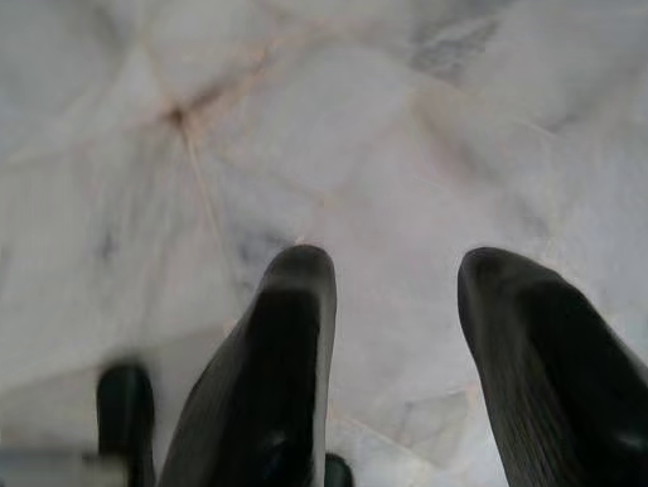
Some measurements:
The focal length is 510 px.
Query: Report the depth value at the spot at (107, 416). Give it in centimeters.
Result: ~64.0 centimeters
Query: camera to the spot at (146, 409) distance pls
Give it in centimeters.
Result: ~66.1 centimeters
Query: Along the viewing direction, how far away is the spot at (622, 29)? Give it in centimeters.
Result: ~75.8 centimeters
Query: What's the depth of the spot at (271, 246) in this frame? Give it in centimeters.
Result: ~70.2 centimeters
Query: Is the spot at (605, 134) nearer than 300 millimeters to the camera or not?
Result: no
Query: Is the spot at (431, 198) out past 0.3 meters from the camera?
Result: yes
